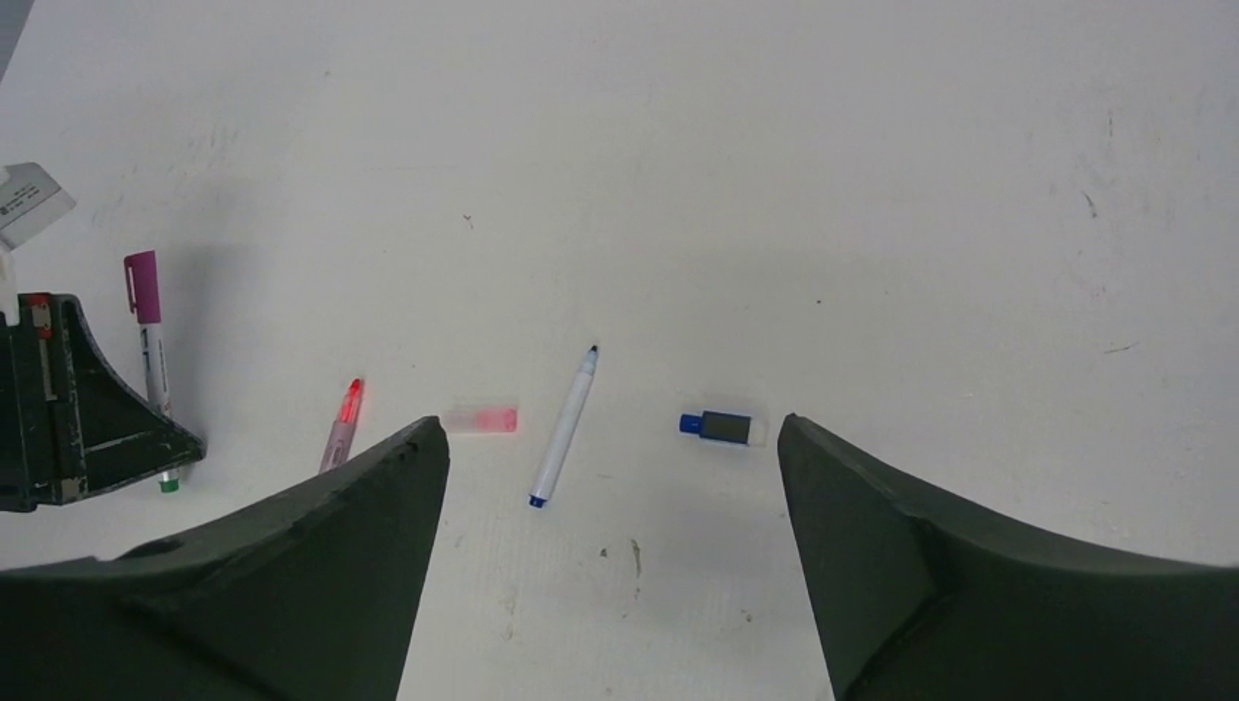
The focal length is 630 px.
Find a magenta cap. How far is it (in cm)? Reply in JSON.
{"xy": [139, 263], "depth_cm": 35.8}
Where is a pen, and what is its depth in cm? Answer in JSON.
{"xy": [570, 415], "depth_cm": 32.3}
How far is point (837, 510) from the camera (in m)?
0.11
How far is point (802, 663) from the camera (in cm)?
26.9
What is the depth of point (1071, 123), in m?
0.30
